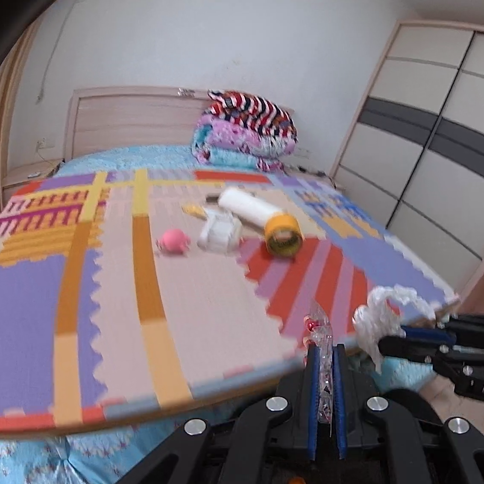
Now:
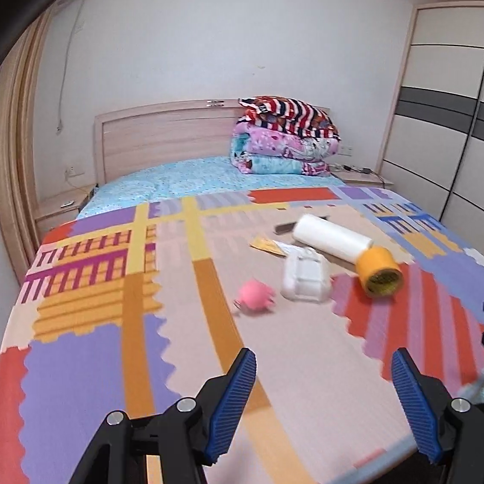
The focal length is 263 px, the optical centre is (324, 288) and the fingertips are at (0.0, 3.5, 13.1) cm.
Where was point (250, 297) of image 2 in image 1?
[168, 240]
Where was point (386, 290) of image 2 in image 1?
[287, 251]
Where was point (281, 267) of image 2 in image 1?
[202, 226]
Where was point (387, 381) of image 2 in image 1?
[270, 317]
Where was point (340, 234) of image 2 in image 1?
[255, 203]
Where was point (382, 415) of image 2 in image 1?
[258, 341]
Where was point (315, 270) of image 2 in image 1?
[227, 226]
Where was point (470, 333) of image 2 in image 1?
[367, 298]
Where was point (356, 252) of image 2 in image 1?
[265, 218]
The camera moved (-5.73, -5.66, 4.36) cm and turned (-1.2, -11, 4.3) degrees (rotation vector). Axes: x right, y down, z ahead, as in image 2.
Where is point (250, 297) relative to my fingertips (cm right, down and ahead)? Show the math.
In image 1: (168, 240)
Lens distortion: too large to triangulate
Estimated depth ≈ 23.8 cm
Right of the camera ≈ -6.9 cm
Down from the camera ≈ 0.9 cm
From the fingertips = (right, down, depth) - fingertips = (-6.9, 0.9, 23.8) - (0.0, 3.5, 13.1) = (-6.9, -2.6, 10.7) cm
Is that point where the fingertips would close? no
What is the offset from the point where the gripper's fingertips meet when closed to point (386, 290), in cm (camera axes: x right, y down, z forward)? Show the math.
In image 1: (287, 251)
Lens distortion: small
Corrected for the turn = (287, 251) rotated by (1.2, 11, -4.3) degrees = (335, 247)
Shift in x = 335 - 386 = -51 px
Pixels from centre = 335 - 324 = 11 px
Depth = (focal length × move right - pixels from centre × move ahead) / shift = (263 × (-5.73) - 11 × 4.36) / (-51) = (-1506.99 - 47.96) / (-51) = -1554.95 / (-51) = 30.5 cm
Right of the camera ≈ 7.4 cm
Down from the camera ≈ 0.3 cm
From the fingertips = (right, down, depth) - fingertips = (7.4, 0.3, 30.5) - (0.0, 3.5, 13.1) = (7.4, -3.2, 17.4) cm
Is that point where the fingertips would close? no
